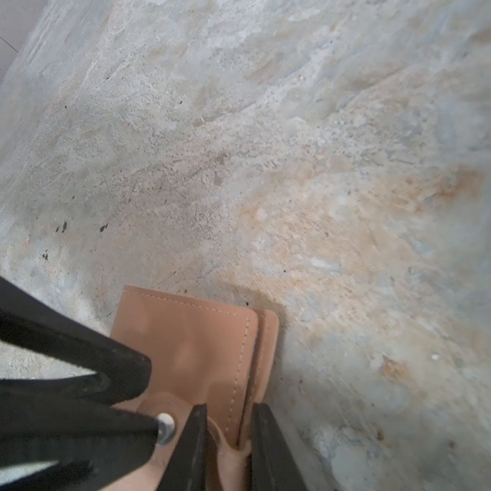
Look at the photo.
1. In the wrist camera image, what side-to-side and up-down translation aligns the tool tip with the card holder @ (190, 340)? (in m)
left: 0.015 m and up: 0.012 m
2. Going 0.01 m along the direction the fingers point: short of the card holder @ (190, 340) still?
yes
